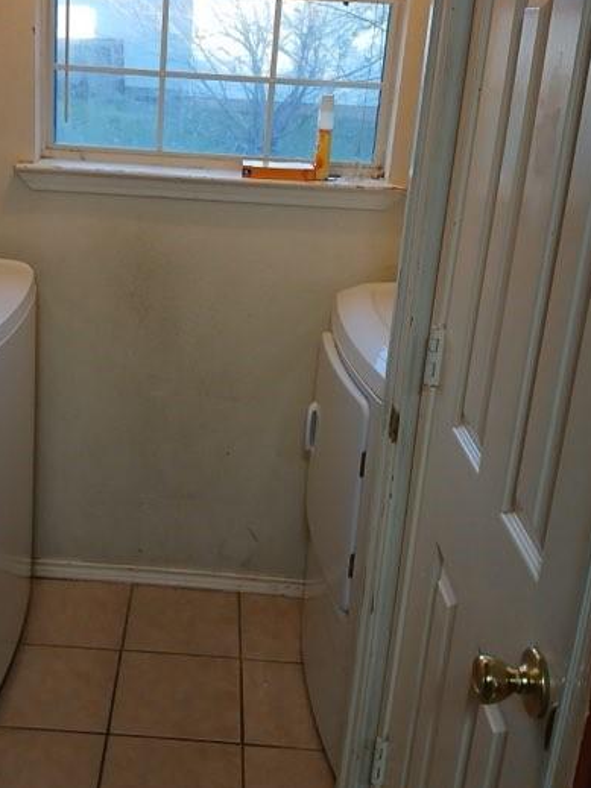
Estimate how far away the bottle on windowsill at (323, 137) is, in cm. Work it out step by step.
Opposite edges: (327, 95), (321, 180)
Physical span ≈ 20.6 cm
Span in the image = √((327 − 321)² + (180 − 95)²) = 85 px
Focal length ≈ 910 px
Distance from the camera = focal length × physical span / span in the image = 910 × 20.6 / 85 = 220.5 cm
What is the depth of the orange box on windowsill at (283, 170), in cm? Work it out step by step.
Opposite edges: (241, 169), (315, 173)
Physical span ≈ 18.0 cm
Span in the image = √((315 − 241)² + (173 − 169)²) = 74 px
Distance from the camera = focal length × physical span / span in the image = 910 × 18.0 / 74 = 221.4 cm
